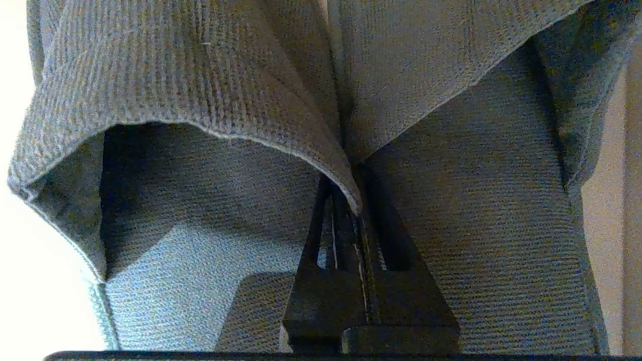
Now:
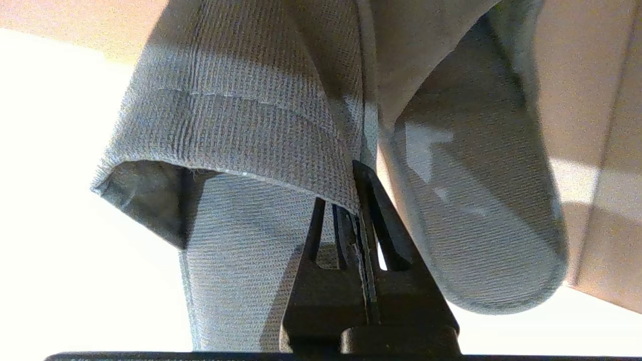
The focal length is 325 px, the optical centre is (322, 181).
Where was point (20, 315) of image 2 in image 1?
out of view
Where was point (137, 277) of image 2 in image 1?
out of view
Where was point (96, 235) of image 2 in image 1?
out of view
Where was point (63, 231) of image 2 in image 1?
out of view
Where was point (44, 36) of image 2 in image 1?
out of view
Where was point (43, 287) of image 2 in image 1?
out of view
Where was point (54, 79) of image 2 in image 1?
out of view
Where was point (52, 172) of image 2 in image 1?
out of view
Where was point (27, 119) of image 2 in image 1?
out of view
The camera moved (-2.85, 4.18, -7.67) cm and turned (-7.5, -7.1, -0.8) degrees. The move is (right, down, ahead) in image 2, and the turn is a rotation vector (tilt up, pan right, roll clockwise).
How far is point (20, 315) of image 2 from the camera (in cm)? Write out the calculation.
Same point in image 1: out of view, so can't triangulate
Depth: about 29.6 cm
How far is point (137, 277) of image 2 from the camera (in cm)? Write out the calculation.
Same point in image 1: out of view, so can't triangulate
Depth: about 29.0 cm
